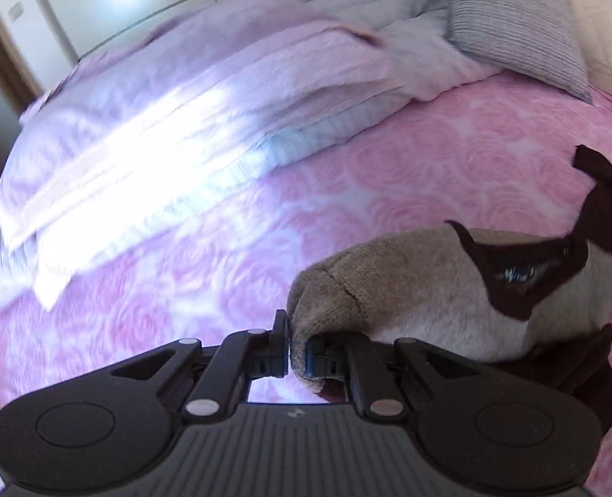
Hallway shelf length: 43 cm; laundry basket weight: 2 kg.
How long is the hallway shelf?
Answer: The hallway shelf is 43 cm long.
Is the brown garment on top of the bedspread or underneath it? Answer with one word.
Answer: Top
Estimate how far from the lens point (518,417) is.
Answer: 5.0 centimeters.
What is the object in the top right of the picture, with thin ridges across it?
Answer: It is a grey ribbed pillow.
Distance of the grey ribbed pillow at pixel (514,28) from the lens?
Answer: 42.6 centimeters.
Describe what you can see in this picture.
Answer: A black gripper is holding part of a brown garment with dark trim over a bed with a pink rose-patterned cover, with folded pale bedding and a grey pillow behind.
